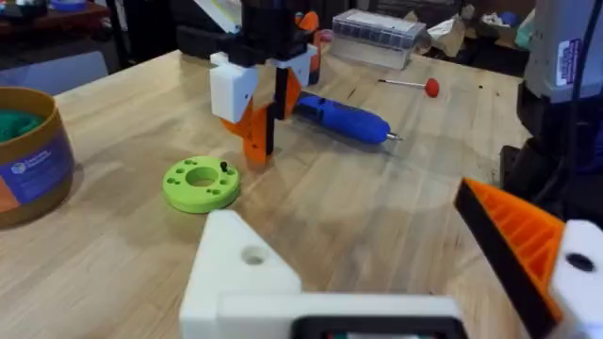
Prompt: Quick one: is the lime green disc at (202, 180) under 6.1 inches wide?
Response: yes

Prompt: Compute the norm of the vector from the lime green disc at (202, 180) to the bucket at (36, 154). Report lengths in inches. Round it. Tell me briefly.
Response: Around 7 inches.

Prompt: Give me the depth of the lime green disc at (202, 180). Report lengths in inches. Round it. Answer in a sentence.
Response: Its depth is about 17 inches.

